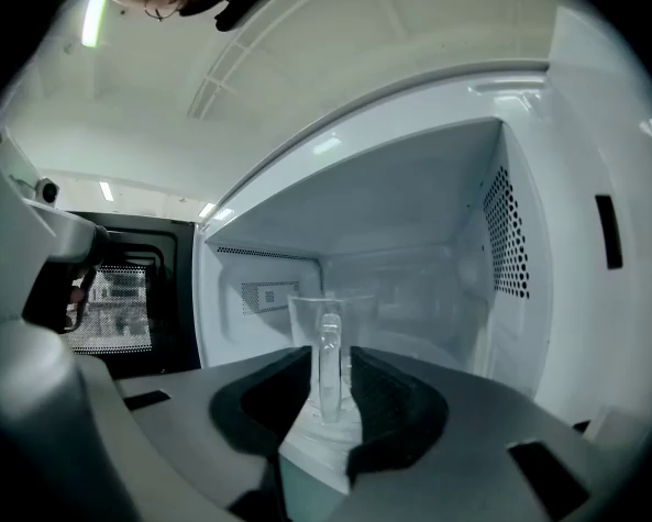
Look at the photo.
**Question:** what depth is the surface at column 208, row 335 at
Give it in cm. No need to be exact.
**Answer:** ~21 cm

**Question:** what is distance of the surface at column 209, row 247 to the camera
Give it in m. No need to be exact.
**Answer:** ~0.22 m

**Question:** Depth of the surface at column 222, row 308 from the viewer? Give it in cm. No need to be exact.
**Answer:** ~23 cm

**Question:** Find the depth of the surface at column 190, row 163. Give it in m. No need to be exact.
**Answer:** ~1.87 m

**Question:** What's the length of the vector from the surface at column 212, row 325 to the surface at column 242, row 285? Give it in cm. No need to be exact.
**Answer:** ~8 cm

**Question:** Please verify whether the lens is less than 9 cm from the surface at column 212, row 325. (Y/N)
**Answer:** N

